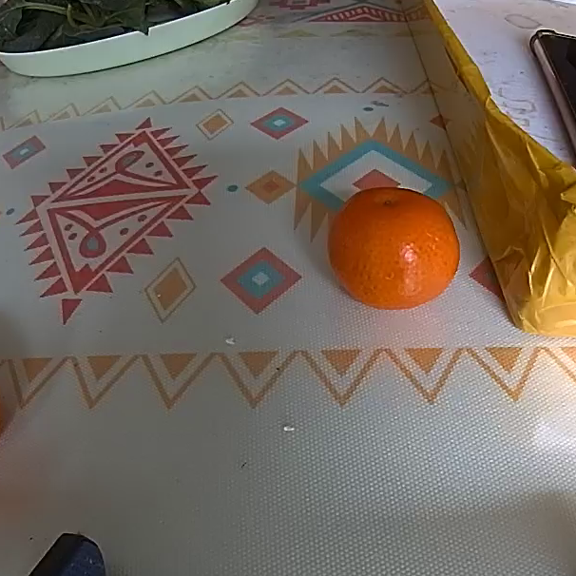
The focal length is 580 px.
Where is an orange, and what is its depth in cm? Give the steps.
Location: (393, 246)
Endpoints: (328, 248), (458, 248)
Apparent size = 458 - 328 = 130 px
Actual size ≈ 3.3 cm
Distance = focal length * actual size / apparent size = 580 * 3.3 / 130 = 14.7 cm
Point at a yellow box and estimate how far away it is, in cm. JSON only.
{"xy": [573, 277], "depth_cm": 12.4}
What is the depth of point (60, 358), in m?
0.15
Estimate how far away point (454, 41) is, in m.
0.17
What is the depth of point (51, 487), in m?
0.12
